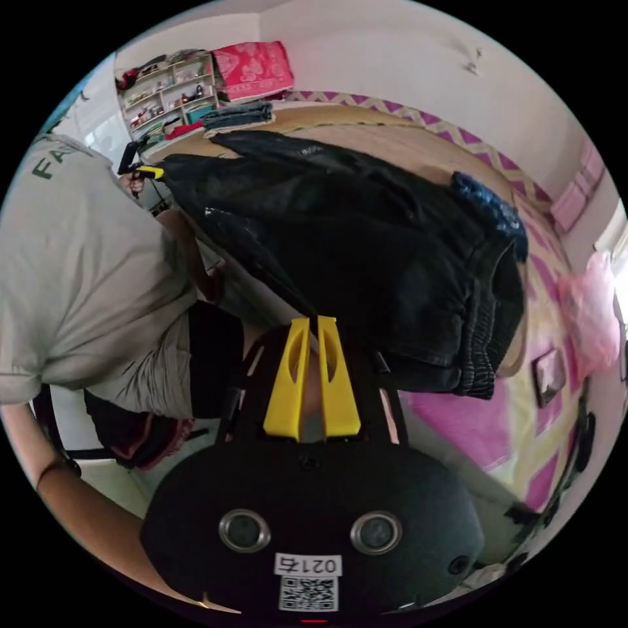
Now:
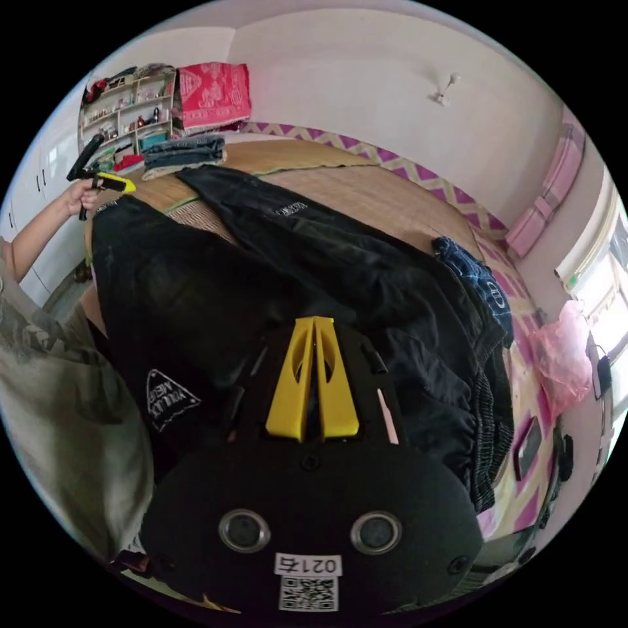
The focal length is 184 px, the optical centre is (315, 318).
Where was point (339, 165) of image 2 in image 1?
[378, 123]
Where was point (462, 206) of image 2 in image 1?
[508, 172]
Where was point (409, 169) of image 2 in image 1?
[453, 133]
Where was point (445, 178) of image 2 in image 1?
[489, 143]
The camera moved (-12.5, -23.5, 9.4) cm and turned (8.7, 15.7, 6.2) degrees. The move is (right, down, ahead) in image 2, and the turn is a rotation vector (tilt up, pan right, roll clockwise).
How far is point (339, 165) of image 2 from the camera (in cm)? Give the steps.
Match in image 1: (378, 123)
Lens distortion: too large to triangulate
Depth by eye ≈ 103.4 cm
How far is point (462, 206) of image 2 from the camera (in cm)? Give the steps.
Match in image 1: (508, 172)
Lens distortion: too large to triangulate
Depth by eye ≈ 141.1 cm
